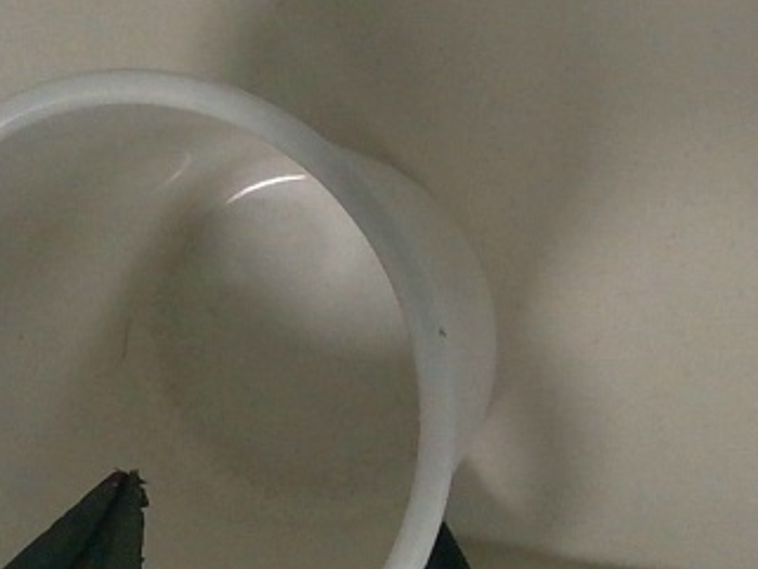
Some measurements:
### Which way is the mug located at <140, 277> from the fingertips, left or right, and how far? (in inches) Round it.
left: 3

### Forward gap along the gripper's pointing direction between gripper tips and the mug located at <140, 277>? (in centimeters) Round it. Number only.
11

